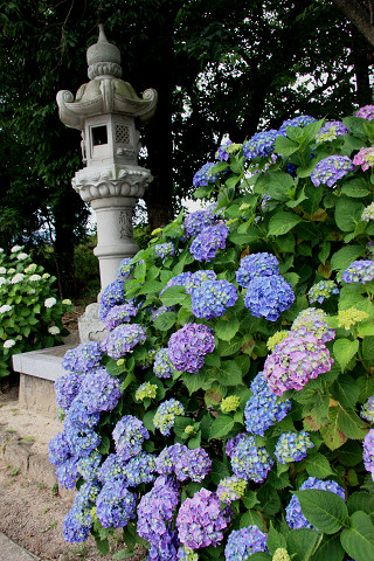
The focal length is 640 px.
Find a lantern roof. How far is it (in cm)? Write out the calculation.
Location: (104, 90)
Opposite edges: (57, 101), (152, 88)
Size in the image = sqrt((152 - 57)**2 + (101 - 88)**2) = 96 px
True size ~ 58.9 cm
Distance from the camera = focal length * true size / size in the image = 640 * 58.9 / 96 = 392.7 cm
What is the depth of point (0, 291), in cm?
398.8
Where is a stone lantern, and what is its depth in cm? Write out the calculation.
Location: (109, 151)
Opposite edges: (102, 27), (113, 279)
Size in the image = sqrt((113 - 102)**2 + (279 - 27)**2) = 252 px
True size ~ 157.6 cm
Distance from the camera = focal length * true size / size in the image = 640 * 157.6 / 252 = 400.3 cm
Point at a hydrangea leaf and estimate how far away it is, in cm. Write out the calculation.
Location: (323, 510)
Opposite edges: (296, 491), (344, 525)
Size in the image = sqrt((344 - 296)**2 + (525 - 491)**2) = 59 px
True size ~ 15.5 cm
Distance from the camera = focal length * true size / size in the image = 640 * 15.5 / 59 = 168.1 cm
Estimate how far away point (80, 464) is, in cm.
224.6
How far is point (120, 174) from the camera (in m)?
3.835
